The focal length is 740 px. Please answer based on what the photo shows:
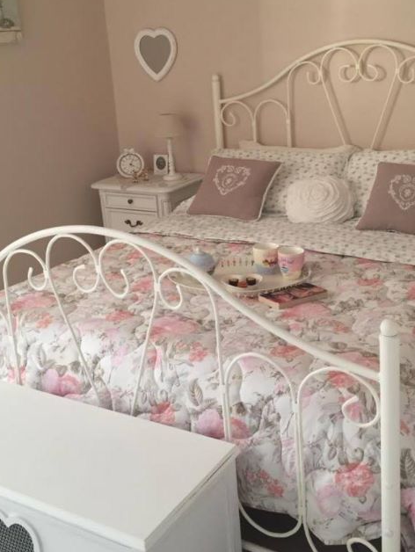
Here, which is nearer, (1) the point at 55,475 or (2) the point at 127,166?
(1) the point at 55,475

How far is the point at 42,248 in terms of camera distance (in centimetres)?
397

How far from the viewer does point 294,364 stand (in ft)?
6.14

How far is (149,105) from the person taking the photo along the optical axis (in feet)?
13.5

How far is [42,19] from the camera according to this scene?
3.74 meters

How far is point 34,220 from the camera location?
386 cm

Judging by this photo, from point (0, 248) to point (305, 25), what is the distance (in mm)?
1834

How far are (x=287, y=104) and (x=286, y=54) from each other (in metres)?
0.24

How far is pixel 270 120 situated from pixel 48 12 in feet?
4.16

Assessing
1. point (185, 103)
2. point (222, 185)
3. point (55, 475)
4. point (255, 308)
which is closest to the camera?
point (55, 475)

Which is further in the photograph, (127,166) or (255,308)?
(127,166)

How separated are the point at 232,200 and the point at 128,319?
3.82 ft

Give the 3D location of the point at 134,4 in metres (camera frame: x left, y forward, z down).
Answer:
(0.39, 3.97, -1.47)

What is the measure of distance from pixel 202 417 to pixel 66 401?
1.32 feet

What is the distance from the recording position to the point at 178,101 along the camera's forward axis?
4000 mm

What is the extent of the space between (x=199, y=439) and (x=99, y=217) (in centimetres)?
257

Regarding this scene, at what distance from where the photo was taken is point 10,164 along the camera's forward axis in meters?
3.67

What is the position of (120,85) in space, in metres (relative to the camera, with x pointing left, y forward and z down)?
(0.50, 4.19, -1.08)

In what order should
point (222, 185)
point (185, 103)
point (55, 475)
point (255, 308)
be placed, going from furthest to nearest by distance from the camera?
1. point (185, 103)
2. point (222, 185)
3. point (255, 308)
4. point (55, 475)

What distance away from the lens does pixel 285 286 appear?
92.1 inches

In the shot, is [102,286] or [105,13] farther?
[105,13]

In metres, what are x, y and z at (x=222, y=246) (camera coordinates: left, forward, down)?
(-0.06, 2.90, -0.12)

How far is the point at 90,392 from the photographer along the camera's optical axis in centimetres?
216
